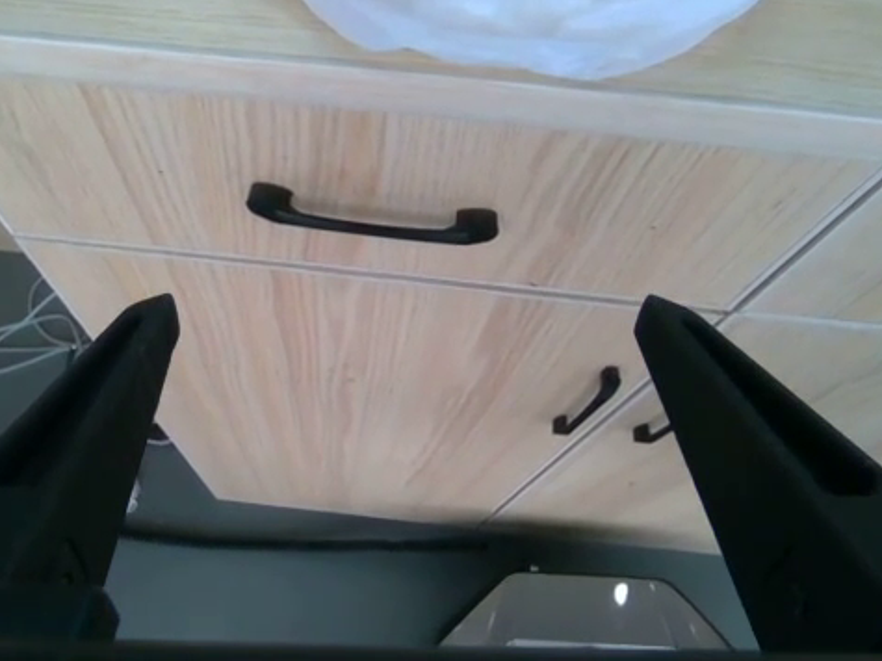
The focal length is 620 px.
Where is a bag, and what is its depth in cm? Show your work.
Location: (576, 36)
Edges: (342, 36), (708, 36)
Span in pixels = 708 − 342 = 366 px
Real span ≈ 12.9 cm
Distance = focal length × real span ÷ span in pixels = 620 × 12.9 ÷ 366 = 21.9 cm
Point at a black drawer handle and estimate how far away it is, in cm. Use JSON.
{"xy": [647, 437], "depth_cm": 54.9}
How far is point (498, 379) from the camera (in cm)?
49.4
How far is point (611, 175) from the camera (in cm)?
28.1
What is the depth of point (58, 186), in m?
0.326
